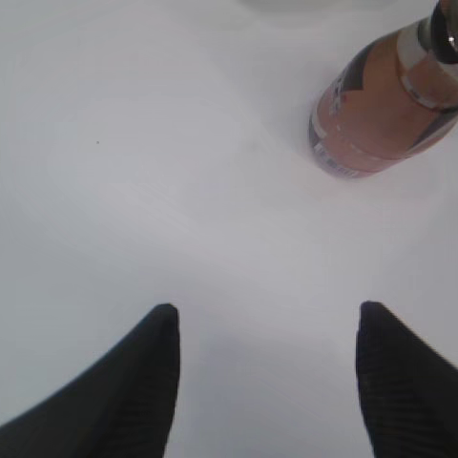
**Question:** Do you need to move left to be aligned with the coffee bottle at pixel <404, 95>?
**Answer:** no

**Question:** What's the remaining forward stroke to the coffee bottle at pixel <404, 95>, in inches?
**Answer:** 3.5

